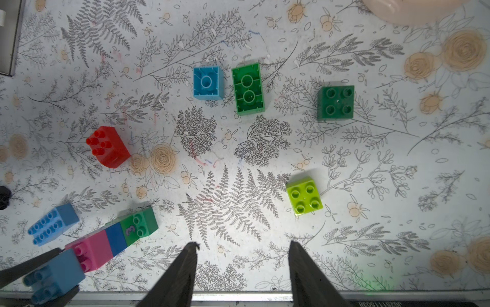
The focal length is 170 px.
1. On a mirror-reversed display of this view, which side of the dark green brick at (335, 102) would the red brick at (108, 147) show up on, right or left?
right
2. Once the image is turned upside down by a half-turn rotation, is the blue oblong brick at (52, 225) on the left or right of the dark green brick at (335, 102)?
right
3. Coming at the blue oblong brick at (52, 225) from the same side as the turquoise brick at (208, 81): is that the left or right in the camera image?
right
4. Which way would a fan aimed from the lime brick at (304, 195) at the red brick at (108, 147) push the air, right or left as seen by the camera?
left
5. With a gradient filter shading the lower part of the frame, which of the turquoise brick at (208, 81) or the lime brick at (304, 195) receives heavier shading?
the lime brick
